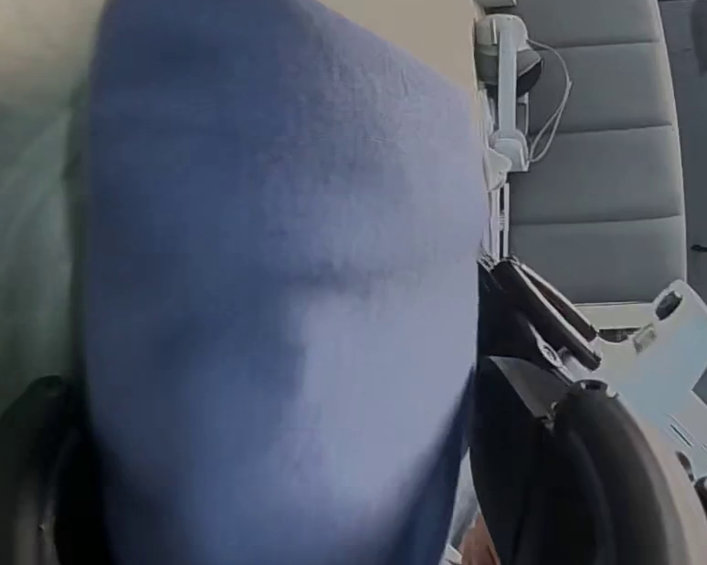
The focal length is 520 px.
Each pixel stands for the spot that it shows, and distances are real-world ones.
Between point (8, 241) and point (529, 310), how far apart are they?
19.0cm

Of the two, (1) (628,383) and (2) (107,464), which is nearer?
(2) (107,464)

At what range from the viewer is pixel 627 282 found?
850 mm

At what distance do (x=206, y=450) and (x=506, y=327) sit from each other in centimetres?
16.3

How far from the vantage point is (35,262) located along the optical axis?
7.7 cm

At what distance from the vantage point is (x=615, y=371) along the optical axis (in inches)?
7.97

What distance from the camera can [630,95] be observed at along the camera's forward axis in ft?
2.679

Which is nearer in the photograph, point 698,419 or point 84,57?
point 84,57

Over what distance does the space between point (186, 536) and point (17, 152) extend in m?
0.066

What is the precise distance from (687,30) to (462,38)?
600.9 cm

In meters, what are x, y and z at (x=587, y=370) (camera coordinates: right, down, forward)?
(0.096, 0.041, 0.204)

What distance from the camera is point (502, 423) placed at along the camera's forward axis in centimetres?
9.9

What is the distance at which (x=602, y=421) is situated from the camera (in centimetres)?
7.8

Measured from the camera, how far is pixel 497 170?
683 mm

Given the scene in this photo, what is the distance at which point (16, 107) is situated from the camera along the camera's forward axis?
0.069 meters

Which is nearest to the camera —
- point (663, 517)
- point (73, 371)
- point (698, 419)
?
point (663, 517)

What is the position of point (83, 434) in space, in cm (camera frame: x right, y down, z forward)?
(-4.5, 2.9, 8.1)

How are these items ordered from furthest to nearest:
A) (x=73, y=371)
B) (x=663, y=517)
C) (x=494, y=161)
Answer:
1. (x=494, y=161)
2. (x=73, y=371)
3. (x=663, y=517)

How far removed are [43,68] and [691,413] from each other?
0.255 m

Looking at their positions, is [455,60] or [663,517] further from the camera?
[455,60]

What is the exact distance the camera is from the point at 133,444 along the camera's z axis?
76 mm

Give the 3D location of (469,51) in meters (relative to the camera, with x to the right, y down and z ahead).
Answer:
(0.160, -0.305, 0.638)

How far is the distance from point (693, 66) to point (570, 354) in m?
6.251
